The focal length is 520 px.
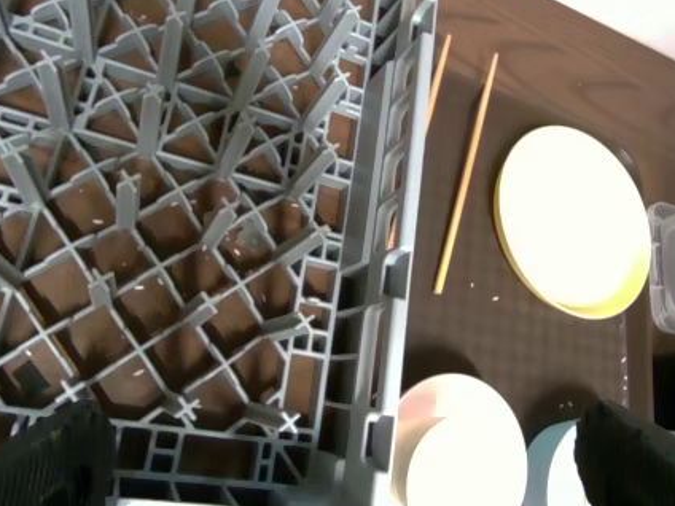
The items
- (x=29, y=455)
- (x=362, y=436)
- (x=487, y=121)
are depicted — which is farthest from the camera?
(x=487, y=121)

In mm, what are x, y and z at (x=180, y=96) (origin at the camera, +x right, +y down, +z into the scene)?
(-112, -112, 367)

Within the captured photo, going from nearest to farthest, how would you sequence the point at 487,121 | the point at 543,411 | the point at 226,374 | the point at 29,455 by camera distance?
the point at 29,455 < the point at 226,374 < the point at 543,411 < the point at 487,121

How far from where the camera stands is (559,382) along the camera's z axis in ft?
1.483

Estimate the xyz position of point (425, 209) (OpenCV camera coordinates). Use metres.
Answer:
(0.075, -0.037, 0.437)

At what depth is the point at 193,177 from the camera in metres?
0.360

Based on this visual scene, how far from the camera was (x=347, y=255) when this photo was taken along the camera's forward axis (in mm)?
372

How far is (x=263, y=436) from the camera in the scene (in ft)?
1.113

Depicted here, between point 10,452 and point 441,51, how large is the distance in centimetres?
49.0

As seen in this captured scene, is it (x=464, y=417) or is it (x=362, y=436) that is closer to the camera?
(x=362, y=436)

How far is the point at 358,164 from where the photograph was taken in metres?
0.394

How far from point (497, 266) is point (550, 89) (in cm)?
21.5

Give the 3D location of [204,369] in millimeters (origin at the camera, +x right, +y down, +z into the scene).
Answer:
(-86, 75, 335)

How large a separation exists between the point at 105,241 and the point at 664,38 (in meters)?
0.647

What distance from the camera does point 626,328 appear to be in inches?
19.52

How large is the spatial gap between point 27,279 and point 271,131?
19.1 centimetres

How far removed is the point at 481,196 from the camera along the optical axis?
0.463 m

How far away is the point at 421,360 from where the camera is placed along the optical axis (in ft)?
1.329

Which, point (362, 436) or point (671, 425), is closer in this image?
point (362, 436)

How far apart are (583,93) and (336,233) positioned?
350 millimetres

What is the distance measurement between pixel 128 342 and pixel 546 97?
1.503 feet

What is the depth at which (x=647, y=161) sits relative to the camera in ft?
1.862

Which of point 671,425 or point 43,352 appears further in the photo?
point 671,425
